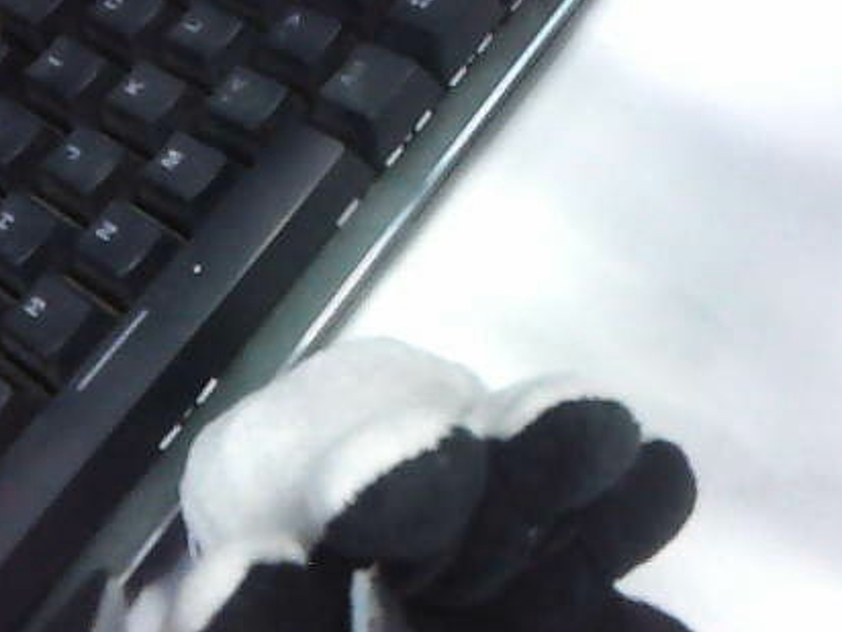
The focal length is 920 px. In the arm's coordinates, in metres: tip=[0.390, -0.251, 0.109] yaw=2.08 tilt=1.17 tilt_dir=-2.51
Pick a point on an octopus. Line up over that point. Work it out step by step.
Octopus: pixel (432, 543)
Spot straight below the gripper: (280, 627)
Error right in the image ≈ 0.017 m
Error up in the image ≈ 0.010 m
Image right, in the arm's axes = (cos(yaw), sin(yaw)) = (cos(2.08), sin(2.08)) = (-0.487, 0.873)
Image up, in the arm's axes = (-sin(yaw), cos(yaw)) = (-0.873, -0.487)
Move = error right × image right + error up × image up = 0.017 × (-0.487, 0.873) + 0.010 × (-0.873, -0.487) = (-0.017, 0.010) m
New position = tip + move = (0.390, -0.251) + (-0.017, 0.010) = (0.373, -0.241) m
Distance to move = √((-0.017)² + 0.010²) = 0.01972 m
Lined up before the move (within 0.02 m)? 0.01972 < 0.02, so yes
